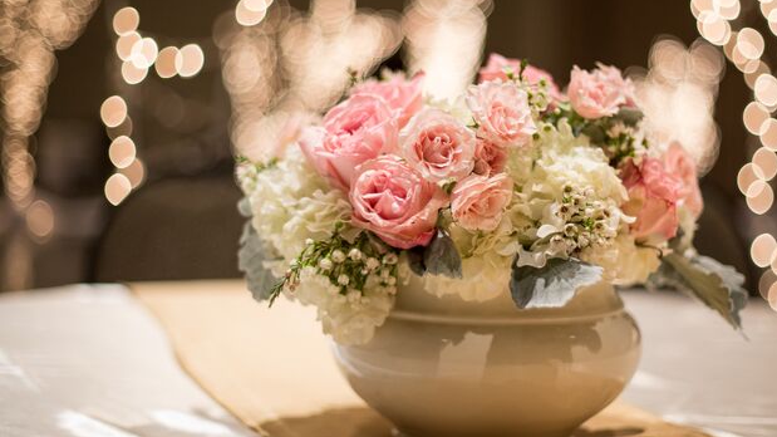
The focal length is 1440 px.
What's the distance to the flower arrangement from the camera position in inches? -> Around 38.5 inches
